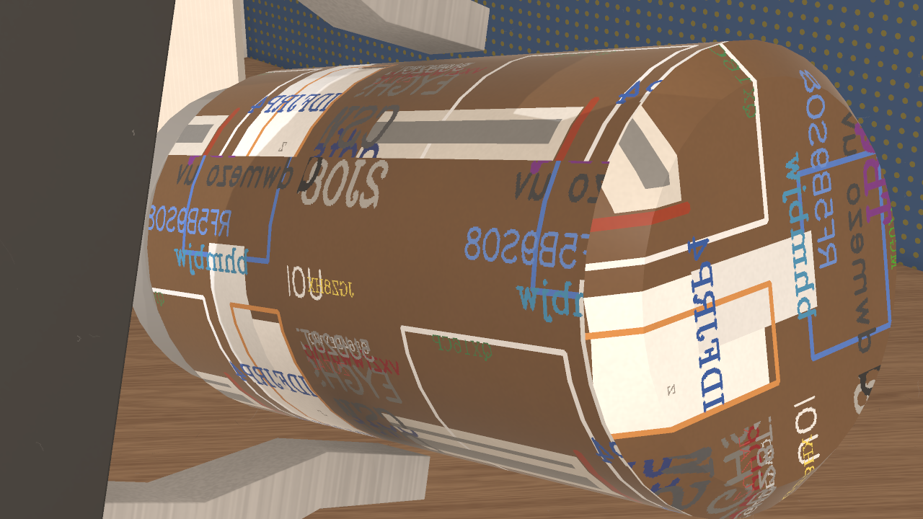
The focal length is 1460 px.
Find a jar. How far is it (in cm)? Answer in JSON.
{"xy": [537, 262], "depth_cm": 22.0}
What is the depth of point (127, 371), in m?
2.28
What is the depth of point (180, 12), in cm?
290.4
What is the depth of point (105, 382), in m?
0.21
